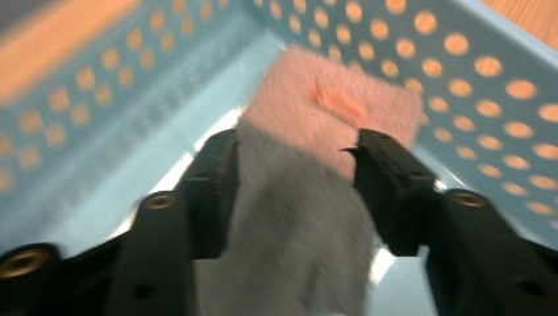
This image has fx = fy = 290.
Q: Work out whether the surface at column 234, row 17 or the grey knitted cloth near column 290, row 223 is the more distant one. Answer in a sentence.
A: The more distant is the surface at column 234, row 17.
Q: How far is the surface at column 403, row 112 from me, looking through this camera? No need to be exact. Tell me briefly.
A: Roughly 142 millimetres from the viewpoint.
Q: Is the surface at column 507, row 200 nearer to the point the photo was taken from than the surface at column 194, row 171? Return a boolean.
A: False
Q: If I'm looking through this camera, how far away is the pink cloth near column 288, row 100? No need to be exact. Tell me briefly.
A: Roughly 142 millimetres.
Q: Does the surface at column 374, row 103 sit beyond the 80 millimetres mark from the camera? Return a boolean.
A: True
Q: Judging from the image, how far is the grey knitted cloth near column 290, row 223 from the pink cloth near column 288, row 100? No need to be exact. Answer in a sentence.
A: I get 60 millimetres.
